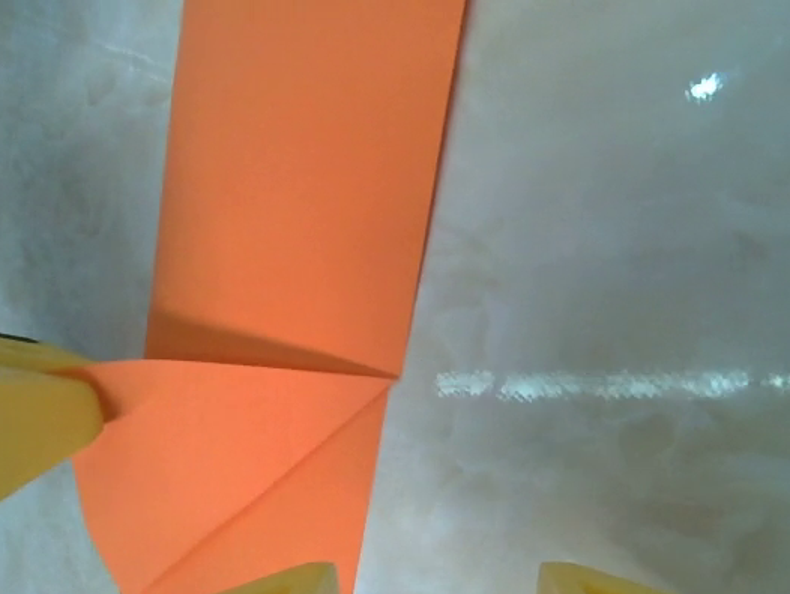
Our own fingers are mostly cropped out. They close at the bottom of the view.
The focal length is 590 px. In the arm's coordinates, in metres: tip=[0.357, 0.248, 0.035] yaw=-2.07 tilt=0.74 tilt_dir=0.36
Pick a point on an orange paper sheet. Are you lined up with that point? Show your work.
Orange paper sheet: pixel (227, 472)
Going straight down, the gripper lands at: (518, 547)
Error right in the picture ≈ -0.084 m
Error up in the picture ≈ 0.008 m
Picture right, in the arm's axes = (cos(yaw), sin(yaw)) = (cos(-2.07), sin(-2.07)) = (-0.479, -0.878)
Picture up, in the arm's axes = (-sin(yaw), cos(yaw)) = (0.878, -0.479)
Move = error right · picture right + error up · picture up = -0.084 · (-0.479, -0.878) + 0.008 · (0.878, -0.479) = (0.047, 0.070) m
New position = tip + move = (0.357, 0.248) + (0.047, 0.070) = (0.404, 0.318) m
Distance to move = √(0.047² + 0.070²) = 0.084 m
Lined up (within 0.02 m)? 0.084 ≥ 0.02, so no
